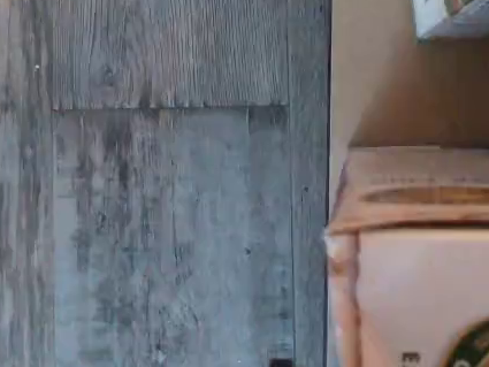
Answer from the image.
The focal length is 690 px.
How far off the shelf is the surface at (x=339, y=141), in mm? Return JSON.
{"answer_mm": 0}
